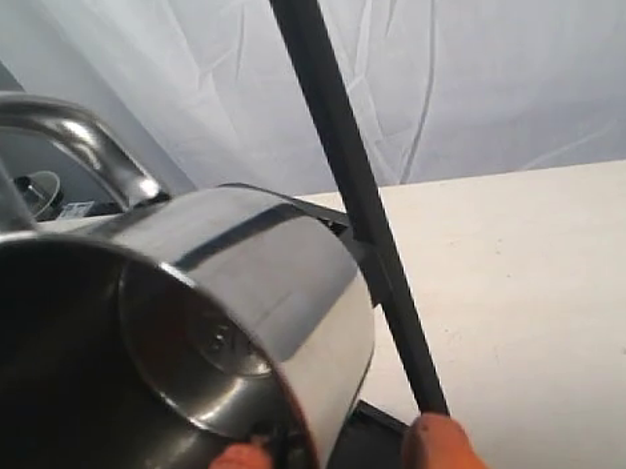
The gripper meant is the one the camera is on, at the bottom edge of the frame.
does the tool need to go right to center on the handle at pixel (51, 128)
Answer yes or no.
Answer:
no
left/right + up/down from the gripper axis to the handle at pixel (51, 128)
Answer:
It's 65mm to the left and 55mm up.
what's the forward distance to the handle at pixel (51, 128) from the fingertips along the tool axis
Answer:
It's 46mm.
